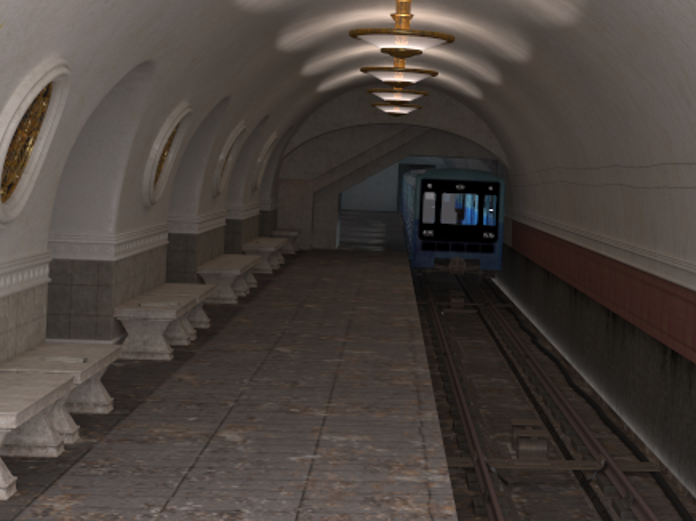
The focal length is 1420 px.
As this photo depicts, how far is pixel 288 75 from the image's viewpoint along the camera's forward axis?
2217 cm

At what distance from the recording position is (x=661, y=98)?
12731 mm

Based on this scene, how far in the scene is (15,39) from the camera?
8.74 meters

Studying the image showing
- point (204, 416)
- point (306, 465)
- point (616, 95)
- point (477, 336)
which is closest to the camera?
point (306, 465)

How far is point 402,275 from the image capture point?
2713 cm

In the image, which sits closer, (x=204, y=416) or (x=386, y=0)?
(x=204, y=416)

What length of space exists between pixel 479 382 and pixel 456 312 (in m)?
10.6

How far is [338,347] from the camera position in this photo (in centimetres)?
1589

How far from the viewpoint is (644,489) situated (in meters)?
13.7

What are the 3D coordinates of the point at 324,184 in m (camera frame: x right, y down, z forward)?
(-0.56, -1.83, 34.42)

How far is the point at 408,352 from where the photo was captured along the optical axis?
1566cm

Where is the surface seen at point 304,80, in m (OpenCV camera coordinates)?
(-0.73, -3.08, 24.47)

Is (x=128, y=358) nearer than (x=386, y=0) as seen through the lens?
Yes

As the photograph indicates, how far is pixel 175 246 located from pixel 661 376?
7.89m

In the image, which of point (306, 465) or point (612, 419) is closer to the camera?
point (306, 465)

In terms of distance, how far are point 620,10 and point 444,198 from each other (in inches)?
880

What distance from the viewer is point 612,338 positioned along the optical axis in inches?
735

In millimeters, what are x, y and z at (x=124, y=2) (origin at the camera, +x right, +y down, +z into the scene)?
(-1582, -1844, 10320)

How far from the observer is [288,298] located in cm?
2169

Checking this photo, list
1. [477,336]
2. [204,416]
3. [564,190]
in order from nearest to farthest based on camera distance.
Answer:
[204,416] < [564,190] < [477,336]

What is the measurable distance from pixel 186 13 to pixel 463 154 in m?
23.2

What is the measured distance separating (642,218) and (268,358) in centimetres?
454

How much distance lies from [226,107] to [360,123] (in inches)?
529
